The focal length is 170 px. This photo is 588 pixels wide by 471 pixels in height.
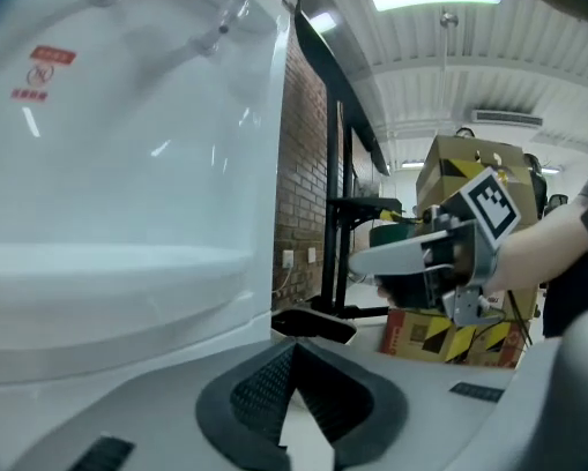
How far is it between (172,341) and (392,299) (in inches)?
8.78

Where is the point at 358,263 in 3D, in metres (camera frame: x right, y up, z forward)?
(0.065, -0.028, 0.168)

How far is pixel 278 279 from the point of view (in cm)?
83.6

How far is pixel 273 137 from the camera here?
6.46 inches

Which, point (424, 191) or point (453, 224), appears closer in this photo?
point (453, 224)

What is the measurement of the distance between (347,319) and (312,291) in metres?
0.347

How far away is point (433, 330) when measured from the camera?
1.091ft

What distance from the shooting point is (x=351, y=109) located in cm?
62.4

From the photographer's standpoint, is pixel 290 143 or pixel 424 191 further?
pixel 290 143

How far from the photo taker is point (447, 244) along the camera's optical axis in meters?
0.138

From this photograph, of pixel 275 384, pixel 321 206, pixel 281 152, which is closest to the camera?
pixel 275 384

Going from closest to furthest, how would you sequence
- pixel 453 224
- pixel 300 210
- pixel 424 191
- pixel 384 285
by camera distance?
pixel 453 224 < pixel 384 285 < pixel 424 191 < pixel 300 210

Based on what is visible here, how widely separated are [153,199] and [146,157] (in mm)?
30

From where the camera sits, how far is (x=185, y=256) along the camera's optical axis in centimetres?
10.3

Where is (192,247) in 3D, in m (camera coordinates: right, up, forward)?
(-0.076, -0.008, 0.120)

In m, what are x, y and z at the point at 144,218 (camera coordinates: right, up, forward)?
(-0.101, 0.013, 0.097)

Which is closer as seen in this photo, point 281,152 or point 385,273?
point 385,273

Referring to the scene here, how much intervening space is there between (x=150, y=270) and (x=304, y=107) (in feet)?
4.258

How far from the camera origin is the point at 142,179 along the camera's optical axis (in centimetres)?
9.4

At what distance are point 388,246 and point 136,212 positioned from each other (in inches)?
8.24

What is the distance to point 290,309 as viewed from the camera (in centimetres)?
61.6

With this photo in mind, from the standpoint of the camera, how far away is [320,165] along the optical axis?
1235 millimetres

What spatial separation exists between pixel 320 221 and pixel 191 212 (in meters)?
1.152
